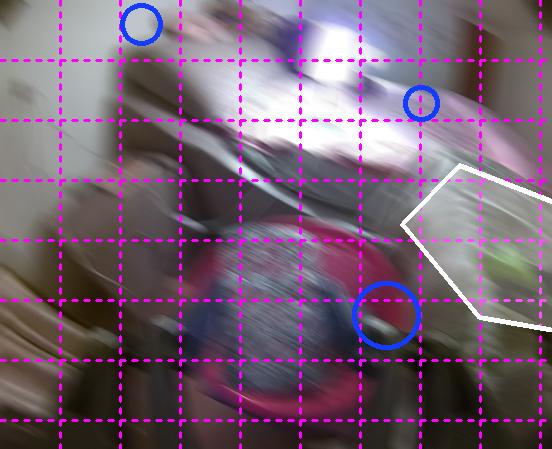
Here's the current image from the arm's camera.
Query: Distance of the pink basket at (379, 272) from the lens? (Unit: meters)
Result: 0.218 meters.
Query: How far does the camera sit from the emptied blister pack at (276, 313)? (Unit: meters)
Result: 0.111 meters.
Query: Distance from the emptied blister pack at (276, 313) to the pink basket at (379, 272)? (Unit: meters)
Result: 0.152 meters.
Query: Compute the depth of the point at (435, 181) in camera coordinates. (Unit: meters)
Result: 0.250 meters.
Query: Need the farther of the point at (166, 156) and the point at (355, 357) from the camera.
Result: The point at (166, 156).
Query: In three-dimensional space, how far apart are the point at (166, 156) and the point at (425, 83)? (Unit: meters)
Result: 3.579 meters.
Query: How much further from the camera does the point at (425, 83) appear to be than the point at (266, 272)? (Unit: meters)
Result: 2.175 meters.
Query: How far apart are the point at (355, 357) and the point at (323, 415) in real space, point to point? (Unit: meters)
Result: 0.112 meters.
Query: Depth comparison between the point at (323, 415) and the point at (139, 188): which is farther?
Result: The point at (139, 188).
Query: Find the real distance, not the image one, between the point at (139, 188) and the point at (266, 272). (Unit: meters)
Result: 0.639 meters.
